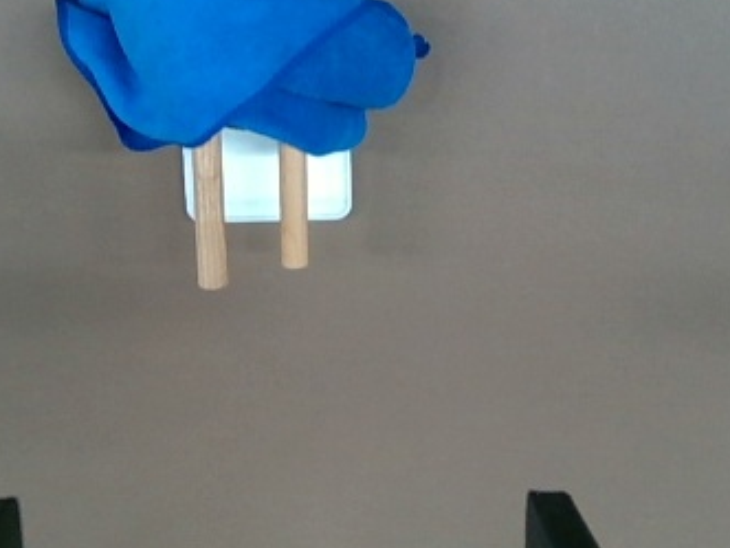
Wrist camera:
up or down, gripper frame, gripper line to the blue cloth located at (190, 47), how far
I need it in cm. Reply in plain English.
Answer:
The blue cloth located at (190, 47) is 10.6 centimetres up.
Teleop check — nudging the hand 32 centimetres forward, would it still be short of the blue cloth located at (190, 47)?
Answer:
No
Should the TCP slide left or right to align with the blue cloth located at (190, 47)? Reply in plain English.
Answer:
I'm going with left.
